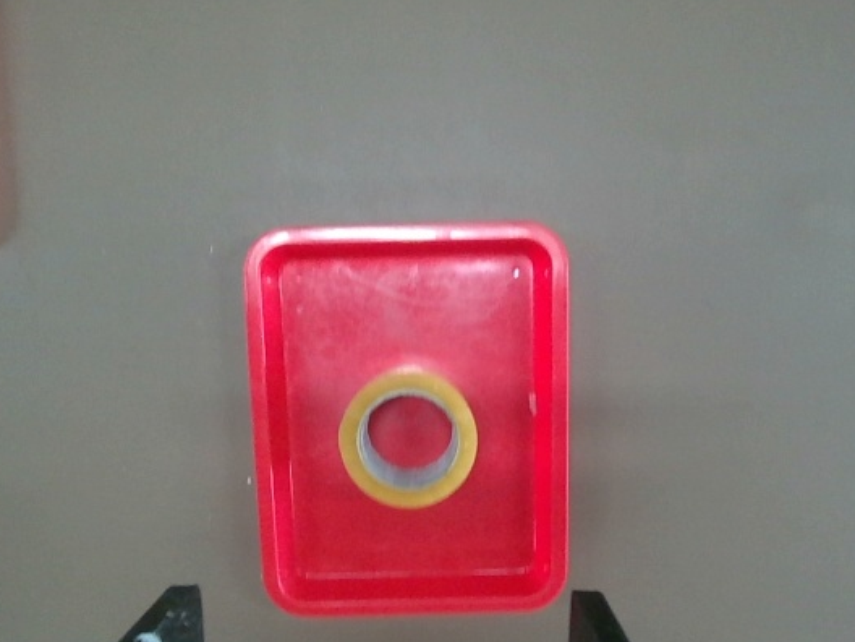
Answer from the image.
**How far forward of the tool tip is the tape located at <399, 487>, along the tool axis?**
13.7 inches

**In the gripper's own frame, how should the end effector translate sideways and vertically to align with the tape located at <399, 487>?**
0.6 inches left; 2.8 inches down

